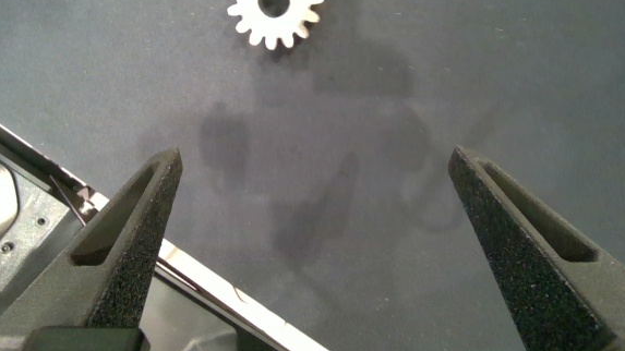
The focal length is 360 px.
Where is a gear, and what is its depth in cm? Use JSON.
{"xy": [272, 27], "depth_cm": 15.8}
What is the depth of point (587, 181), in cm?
20.3
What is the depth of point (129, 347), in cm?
6.0
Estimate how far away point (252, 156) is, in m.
0.21
